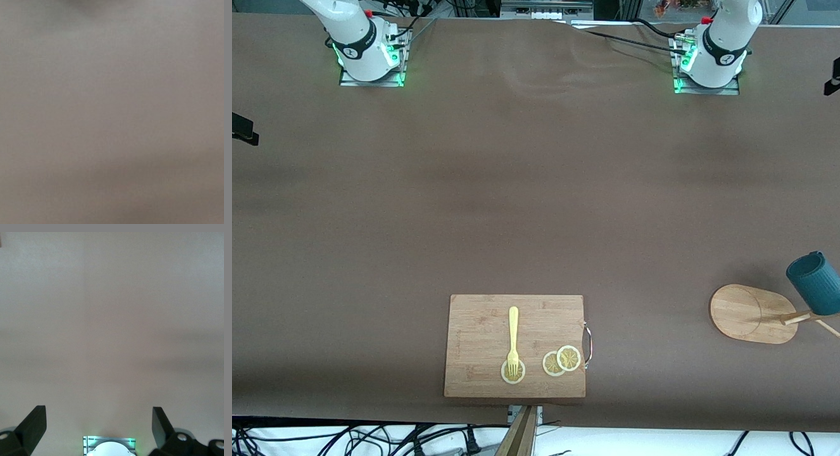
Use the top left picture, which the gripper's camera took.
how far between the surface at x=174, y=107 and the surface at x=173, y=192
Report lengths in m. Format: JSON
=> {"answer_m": 0.140}
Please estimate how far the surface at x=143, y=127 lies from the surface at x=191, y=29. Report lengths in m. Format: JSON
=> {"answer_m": 0.166}
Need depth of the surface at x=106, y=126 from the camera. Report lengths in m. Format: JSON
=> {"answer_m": 0.630}
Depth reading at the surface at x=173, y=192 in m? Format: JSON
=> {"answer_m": 0.636}
